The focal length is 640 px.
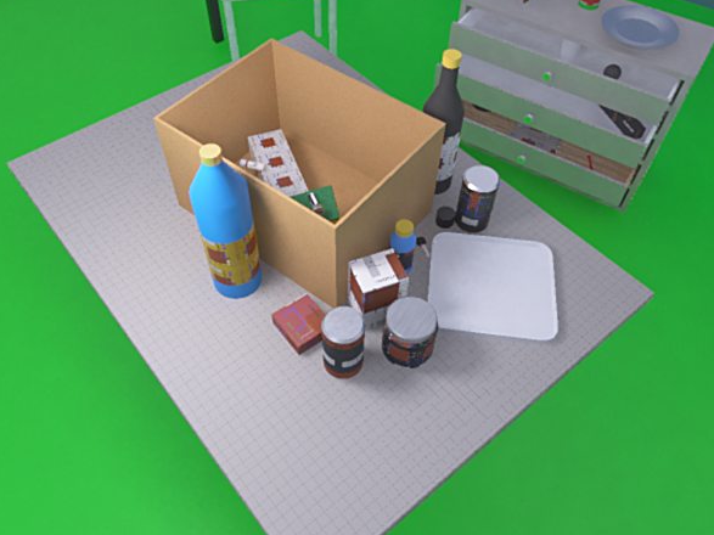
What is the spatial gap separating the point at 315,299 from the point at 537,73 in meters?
1.196

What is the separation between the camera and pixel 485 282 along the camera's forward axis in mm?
1163

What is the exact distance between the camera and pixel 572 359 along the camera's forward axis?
3.528ft

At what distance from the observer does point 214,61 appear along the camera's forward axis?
274.2 cm

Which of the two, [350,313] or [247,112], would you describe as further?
[247,112]

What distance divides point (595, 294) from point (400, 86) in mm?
1717

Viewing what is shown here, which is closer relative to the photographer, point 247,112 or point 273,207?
point 273,207

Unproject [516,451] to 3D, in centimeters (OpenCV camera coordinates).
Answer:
(42.4, 49.1, 172.9)

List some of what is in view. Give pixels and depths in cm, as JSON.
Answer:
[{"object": "bottle", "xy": [404, 243], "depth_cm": 110.6}, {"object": "box", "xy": [299, 324], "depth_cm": 107.2}, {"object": "can", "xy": [343, 342], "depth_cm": 94.9}, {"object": "cylinder", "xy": [445, 217], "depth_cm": 122.5}]

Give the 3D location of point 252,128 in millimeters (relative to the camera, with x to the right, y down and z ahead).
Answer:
(-217, -289, 1324)

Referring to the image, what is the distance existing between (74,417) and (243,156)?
937 millimetres

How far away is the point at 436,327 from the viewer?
1016 mm

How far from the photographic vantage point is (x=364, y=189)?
4.257ft

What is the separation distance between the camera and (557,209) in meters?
2.257

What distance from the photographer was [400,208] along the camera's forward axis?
3.695ft

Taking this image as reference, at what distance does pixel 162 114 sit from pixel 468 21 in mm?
1313

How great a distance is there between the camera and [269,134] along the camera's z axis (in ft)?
4.235

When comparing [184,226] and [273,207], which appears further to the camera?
[184,226]
